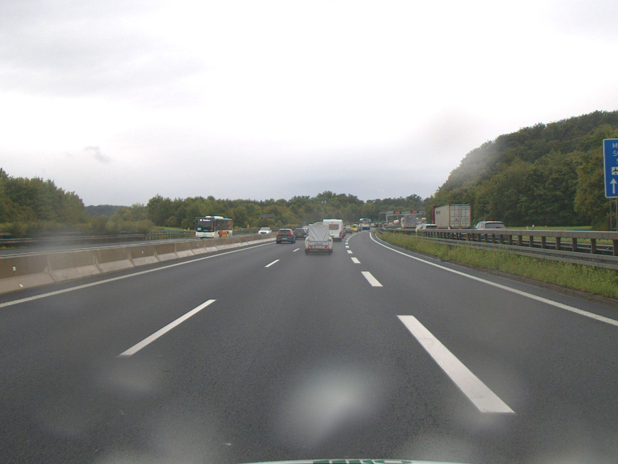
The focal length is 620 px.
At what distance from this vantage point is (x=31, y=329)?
971cm

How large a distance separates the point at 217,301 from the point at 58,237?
43.9 meters

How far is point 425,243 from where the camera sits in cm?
4351

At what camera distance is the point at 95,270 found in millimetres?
20085

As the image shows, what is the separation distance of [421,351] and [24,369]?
466 cm

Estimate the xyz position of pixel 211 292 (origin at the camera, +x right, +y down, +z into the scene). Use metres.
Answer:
(-2.41, 1.42, 15.51)

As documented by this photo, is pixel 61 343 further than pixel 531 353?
Yes

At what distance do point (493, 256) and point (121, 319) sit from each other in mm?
16503

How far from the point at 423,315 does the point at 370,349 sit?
3639mm

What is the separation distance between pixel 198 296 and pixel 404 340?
682 cm

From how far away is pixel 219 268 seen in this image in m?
24.3

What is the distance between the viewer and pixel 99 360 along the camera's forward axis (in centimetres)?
740

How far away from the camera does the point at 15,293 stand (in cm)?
1474

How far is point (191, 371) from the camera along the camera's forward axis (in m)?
6.88

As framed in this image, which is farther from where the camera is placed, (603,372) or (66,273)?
(66,273)

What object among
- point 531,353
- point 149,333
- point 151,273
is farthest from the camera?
point 151,273

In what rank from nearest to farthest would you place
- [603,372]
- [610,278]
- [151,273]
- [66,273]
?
[603,372] < [610,278] < [66,273] < [151,273]

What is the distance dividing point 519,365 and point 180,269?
18527 mm

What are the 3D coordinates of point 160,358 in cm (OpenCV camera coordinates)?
(-176, 142, 746)

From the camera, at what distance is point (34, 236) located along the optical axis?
48.9 m

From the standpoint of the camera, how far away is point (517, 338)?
351 inches

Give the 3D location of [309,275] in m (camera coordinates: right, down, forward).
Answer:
(0.02, 1.38, 20.65)

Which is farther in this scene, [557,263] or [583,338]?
[557,263]
